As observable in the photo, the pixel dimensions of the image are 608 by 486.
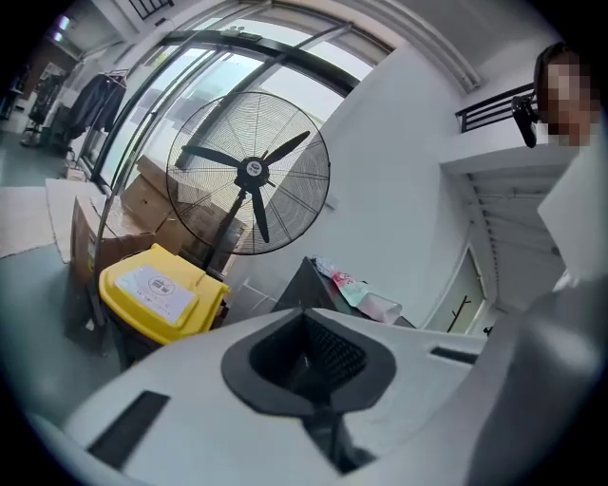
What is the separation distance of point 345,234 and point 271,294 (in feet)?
2.335

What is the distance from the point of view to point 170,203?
19.06 inches

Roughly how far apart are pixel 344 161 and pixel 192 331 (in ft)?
4.051

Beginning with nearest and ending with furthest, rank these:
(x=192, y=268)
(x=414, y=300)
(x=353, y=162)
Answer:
(x=192, y=268) < (x=353, y=162) < (x=414, y=300)

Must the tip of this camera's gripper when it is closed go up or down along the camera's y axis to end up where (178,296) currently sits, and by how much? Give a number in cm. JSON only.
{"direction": "down", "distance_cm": 12.9}

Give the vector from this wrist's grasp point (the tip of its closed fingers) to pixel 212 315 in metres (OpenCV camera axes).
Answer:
(-0.330, 0.215, 0.318)

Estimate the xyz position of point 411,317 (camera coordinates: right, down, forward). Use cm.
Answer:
(129.6, 91.7, 134.4)

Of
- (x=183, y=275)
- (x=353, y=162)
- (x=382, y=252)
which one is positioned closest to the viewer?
(x=183, y=275)

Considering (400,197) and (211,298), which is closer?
(211,298)

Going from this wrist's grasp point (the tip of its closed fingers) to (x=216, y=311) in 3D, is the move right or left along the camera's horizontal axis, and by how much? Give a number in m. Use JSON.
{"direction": "left", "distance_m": 0.334}

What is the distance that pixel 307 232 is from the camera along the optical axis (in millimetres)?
1002

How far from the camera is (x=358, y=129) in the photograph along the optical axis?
929mm

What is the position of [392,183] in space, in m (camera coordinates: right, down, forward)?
(0.749, -0.476, 1.034)

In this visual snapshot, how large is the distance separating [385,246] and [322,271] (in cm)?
83.0

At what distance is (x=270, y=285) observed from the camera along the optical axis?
1011mm

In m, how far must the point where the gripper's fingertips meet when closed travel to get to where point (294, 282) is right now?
0.592

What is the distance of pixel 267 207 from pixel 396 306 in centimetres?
67.7

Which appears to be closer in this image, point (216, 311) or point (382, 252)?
point (216, 311)

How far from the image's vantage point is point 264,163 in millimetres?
609

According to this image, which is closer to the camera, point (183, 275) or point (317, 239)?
point (183, 275)

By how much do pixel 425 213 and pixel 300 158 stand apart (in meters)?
1.293

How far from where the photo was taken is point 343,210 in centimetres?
101.4

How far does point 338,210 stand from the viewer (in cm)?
100.9

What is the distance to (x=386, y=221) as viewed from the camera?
1.076 metres

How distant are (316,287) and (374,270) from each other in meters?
0.882

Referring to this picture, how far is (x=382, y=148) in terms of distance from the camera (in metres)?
0.976

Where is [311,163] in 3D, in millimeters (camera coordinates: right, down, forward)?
(43, -396, 683)
